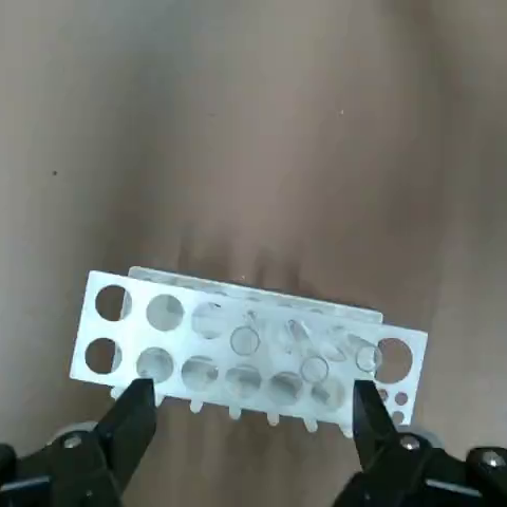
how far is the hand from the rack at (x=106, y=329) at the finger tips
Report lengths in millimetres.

The distance from the fingertips to the rack at (x=106, y=329) is 138 millimetres.

